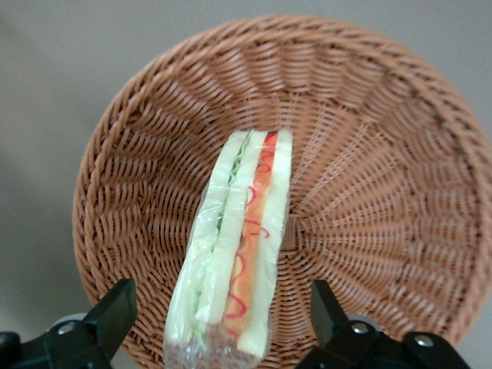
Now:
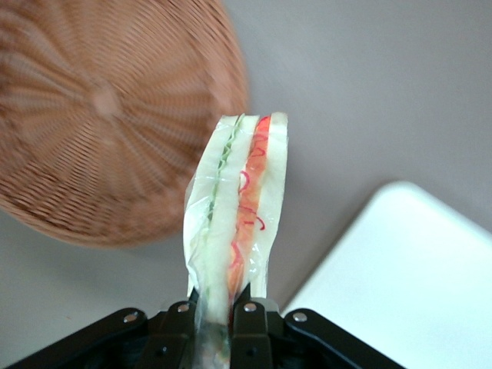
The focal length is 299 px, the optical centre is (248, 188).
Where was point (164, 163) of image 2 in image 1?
hidden
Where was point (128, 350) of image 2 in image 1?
on the gripper
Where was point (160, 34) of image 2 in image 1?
[372, 171]
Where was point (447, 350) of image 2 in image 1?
out of view
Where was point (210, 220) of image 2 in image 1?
moved
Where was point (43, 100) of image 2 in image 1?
[194, 200]
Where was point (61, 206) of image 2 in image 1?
hidden
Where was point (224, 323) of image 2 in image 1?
moved
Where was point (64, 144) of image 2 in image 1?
hidden
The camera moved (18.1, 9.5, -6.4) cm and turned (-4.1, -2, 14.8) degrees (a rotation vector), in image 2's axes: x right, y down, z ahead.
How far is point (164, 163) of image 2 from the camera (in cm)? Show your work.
In image 1: hidden, so can't triangulate
Depth ≈ 32.3 cm
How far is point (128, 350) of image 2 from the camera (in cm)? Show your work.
In image 1: it moves with the camera, so can't triangulate
Depth ≈ 10.4 cm
